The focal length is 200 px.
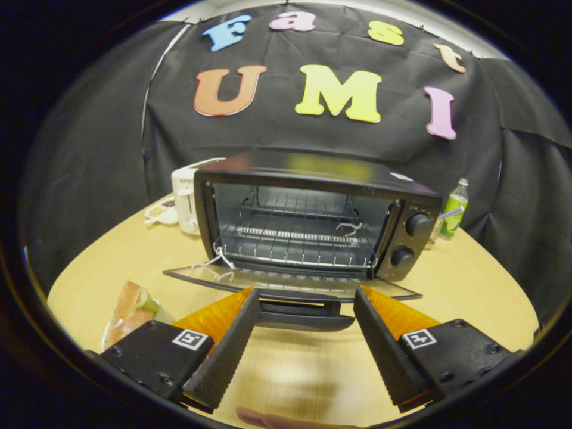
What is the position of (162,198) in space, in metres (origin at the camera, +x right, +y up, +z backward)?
(-0.437, 0.068, -0.590)

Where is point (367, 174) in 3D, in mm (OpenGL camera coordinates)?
(109, 63, -245)

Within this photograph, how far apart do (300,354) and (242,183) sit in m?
0.236

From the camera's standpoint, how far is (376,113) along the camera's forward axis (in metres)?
0.609

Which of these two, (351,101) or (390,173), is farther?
(351,101)

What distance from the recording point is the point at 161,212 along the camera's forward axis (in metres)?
0.466

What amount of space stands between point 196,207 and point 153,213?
0.343m

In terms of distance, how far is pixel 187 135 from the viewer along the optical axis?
0.683 m

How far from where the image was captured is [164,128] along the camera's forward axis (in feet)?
2.181

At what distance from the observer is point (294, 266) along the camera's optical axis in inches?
11.07

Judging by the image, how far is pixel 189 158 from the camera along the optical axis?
0.715 meters

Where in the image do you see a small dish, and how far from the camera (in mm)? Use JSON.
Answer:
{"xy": [162, 213], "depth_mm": 464}

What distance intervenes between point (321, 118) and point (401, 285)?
2.205 ft

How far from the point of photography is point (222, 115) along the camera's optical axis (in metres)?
0.658

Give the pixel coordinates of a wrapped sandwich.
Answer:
(130,309)

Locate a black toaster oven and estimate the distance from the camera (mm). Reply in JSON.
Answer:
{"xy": [314, 179], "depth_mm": 204}

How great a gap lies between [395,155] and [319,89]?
43.0 centimetres

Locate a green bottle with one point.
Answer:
(452, 209)

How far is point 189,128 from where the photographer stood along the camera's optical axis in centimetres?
67.3

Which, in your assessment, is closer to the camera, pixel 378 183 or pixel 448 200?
pixel 378 183

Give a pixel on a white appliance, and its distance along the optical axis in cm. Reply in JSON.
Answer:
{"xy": [186, 199], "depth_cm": 35.9}

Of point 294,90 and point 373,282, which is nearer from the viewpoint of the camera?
point 373,282
